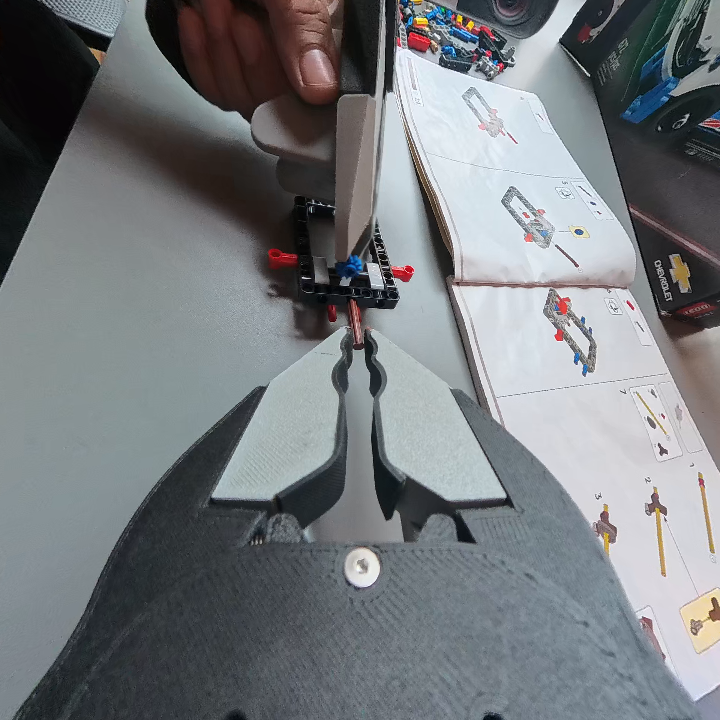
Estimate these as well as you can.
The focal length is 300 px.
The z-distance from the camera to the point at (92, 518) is 5 in.
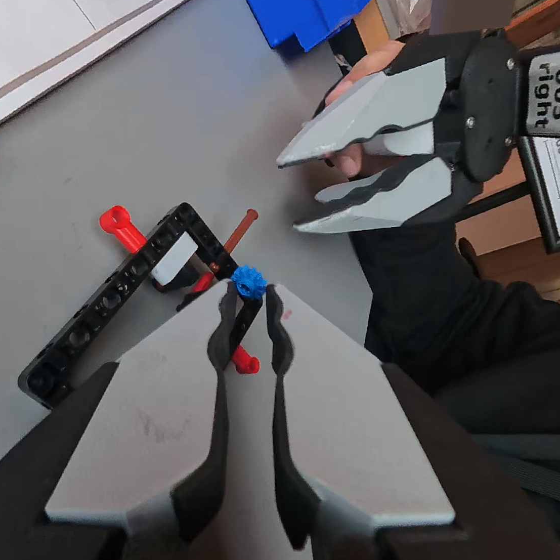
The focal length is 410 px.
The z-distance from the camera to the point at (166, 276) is 6 in.
